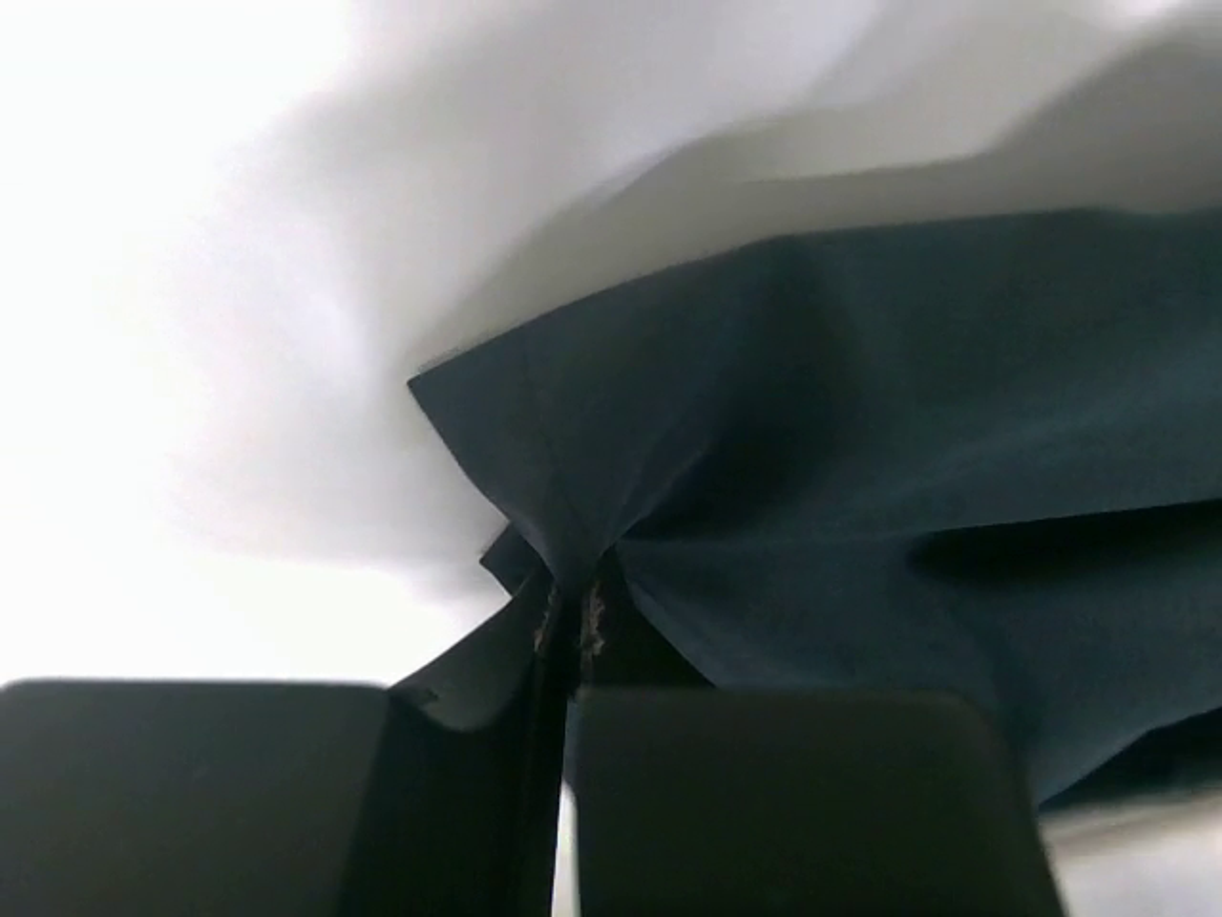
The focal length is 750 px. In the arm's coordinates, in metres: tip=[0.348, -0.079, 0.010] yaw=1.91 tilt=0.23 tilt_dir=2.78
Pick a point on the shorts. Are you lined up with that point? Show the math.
Shorts: at (766, 438)
Going straight down, the gripper lands at: (576, 543)
Error right in the image ≈ 0.035 m
Error up in the image ≈ 0.026 m
Image right, in the arm's axes = (cos(yaw), sin(yaw)) = (cos(1.91), sin(1.91)) = (-0.333, 0.943)
Image up, in the arm's axes = (-sin(yaw), cos(yaw)) = (-0.943, -0.333)
Move = error right × image right + error up × image up = 0.035 × (-0.333, 0.943) + 0.026 × (-0.943, -0.333) = (-0.036, 0.024) m
New position = tip + move = (0.348, -0.079) + (-0.036, 0.024) = (0.312, -0.055) m
Distance to move = √((-0.036)² + 0.024²) = 0.043 m
Lined up (within 0.02 m)? 0.043 ≥ 0.02, so no
